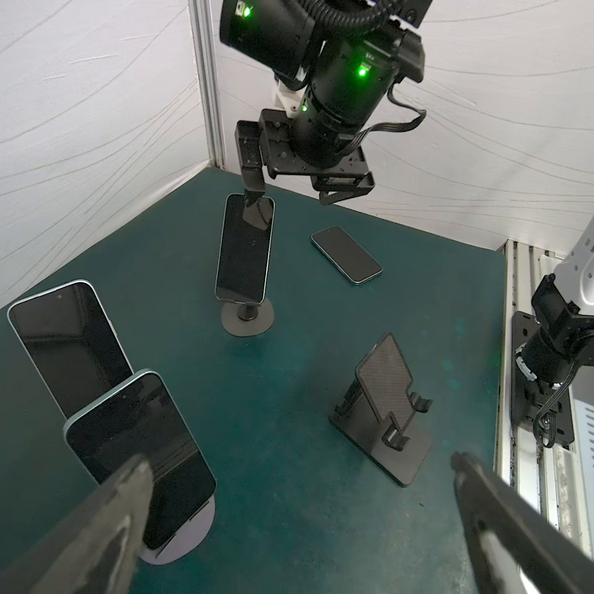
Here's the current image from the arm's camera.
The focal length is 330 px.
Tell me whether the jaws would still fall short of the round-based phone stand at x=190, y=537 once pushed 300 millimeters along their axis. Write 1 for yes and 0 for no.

0

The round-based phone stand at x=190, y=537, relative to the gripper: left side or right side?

left

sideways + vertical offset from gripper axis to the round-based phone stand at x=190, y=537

left 110 millimeters, down 268 millimeters

